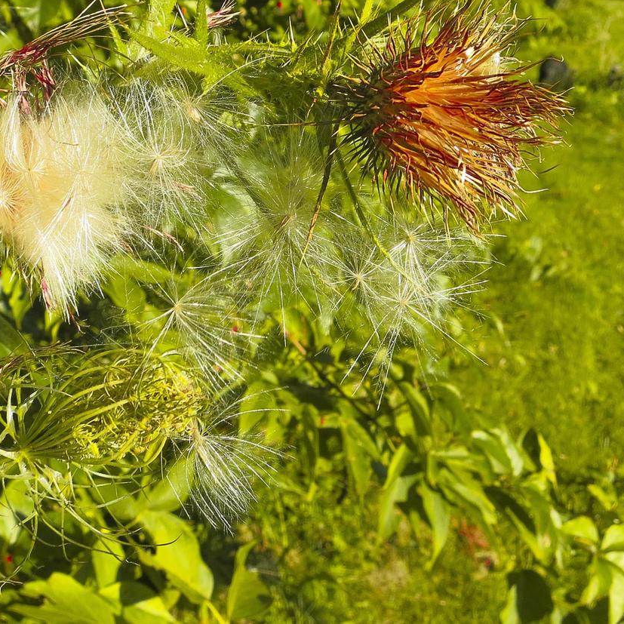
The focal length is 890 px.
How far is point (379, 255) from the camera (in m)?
0.185
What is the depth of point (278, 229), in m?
0.178
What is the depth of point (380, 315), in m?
0.190
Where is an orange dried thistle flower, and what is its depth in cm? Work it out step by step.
Location: (447, 109)
Edges: (388, 27), (515, 207)
Size in pixels = sqrt((515 - 388)^2 + (207 - 27)^2) = 220 px
True size: about 3.8 cm
Depth = focal length * true size / size in pixels = 890 * 3.8 / 220 = 15.4 cm
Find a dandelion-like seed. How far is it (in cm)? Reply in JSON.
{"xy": [80, 182], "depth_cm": 16.9}
